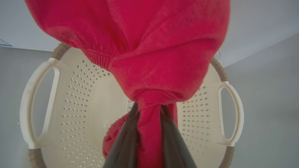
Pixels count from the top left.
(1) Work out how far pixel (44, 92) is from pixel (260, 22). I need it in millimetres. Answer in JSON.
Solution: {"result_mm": 391}
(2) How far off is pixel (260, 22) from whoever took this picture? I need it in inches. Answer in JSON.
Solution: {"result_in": 6.8}
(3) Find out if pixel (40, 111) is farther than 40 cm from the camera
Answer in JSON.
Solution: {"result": false}
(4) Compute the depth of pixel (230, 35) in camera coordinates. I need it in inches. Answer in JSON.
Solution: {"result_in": 8.3}
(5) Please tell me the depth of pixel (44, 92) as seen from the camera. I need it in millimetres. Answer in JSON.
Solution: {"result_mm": 203}
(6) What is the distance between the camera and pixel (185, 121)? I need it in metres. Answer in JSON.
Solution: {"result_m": 0.239}
